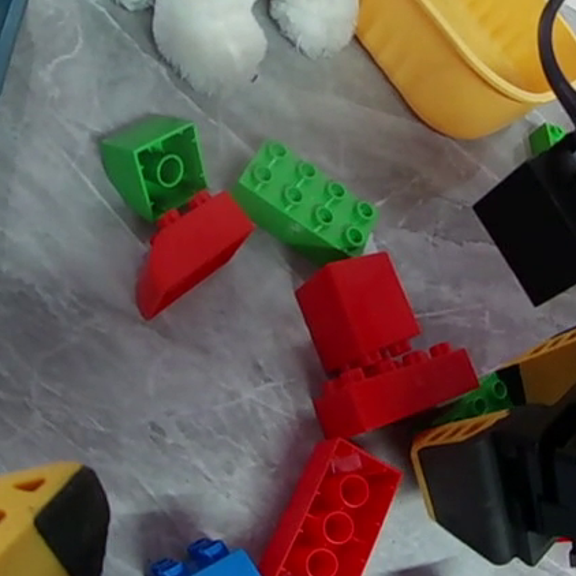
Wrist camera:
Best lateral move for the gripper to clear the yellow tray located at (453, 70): left.
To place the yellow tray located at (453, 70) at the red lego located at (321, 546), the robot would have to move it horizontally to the left in the image.
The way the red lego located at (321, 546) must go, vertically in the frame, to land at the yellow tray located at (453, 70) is up.
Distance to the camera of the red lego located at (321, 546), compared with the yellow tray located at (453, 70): closer.
